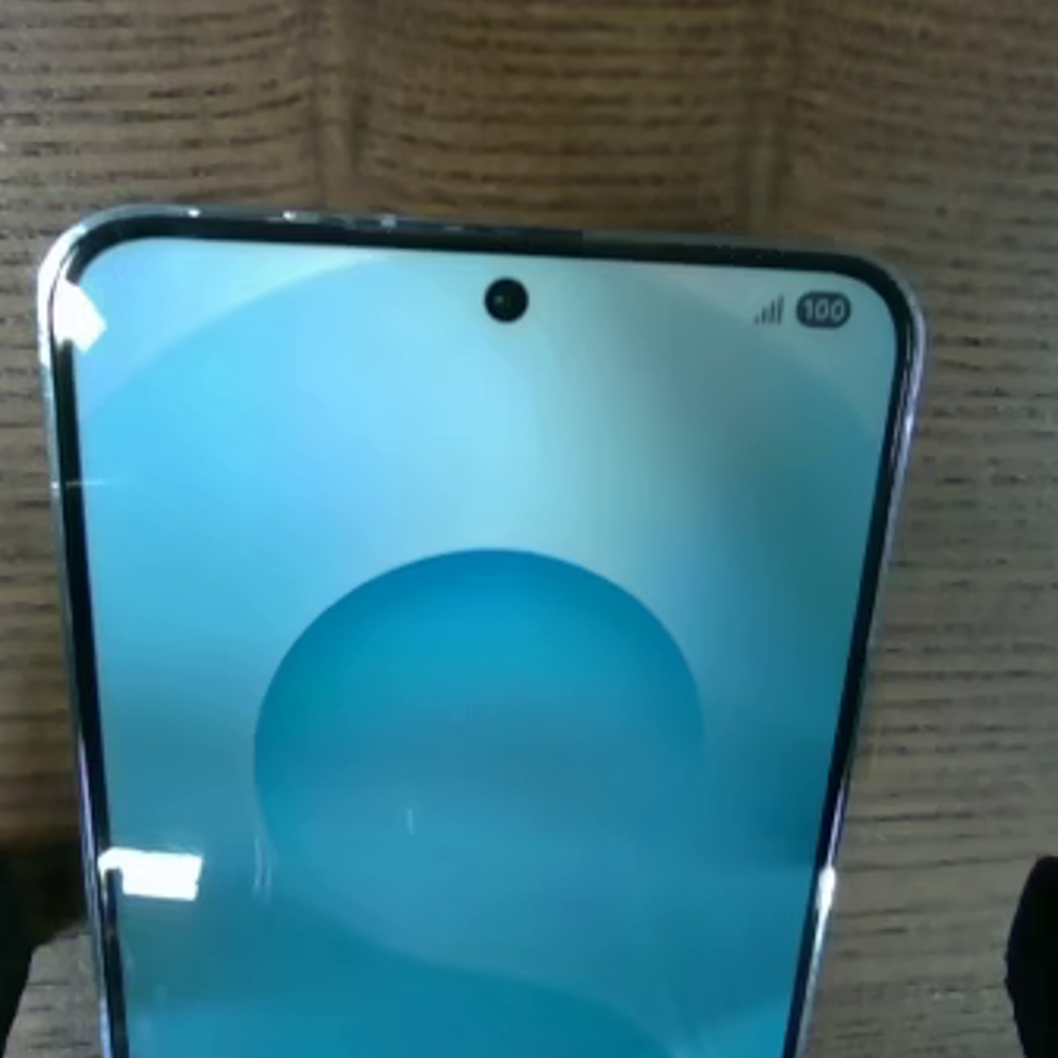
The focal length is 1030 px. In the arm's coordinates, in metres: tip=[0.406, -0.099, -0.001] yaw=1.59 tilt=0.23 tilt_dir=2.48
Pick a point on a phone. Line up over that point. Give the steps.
Phone: pixel (480, 464)
Spot straight below the gripper: (523, 901)
Gap right in the picture ≈ -0.003 m
Gap up in the picture ≈ 0.042 m
Picture right, in the arm's axes = (cos(yaw), sin(yaw)) = (cos(1.59), sin(1.59)) = (-0.019, 1.000)
Picture up, in the arm's axes = (-sin(yaw), cos(yaw)) = (-1.000, -0.019)
Move = gap right * picture right + gap up * picture up = -0.003 * (-0.019, 1.000) + 0.042 * (-1.000, -0.019) = (-0.042, -0.004) m
Goal = tip + move = (0.406, -0.099) + (-0.042, -0.004) = (0.364, -0.103) m
Distance to move = sqrt((-0.042)^2 + (-0.004)^2) = 0.042 m
Lined up already (within 0.02 m)? 0.042 >= 0.02, so no
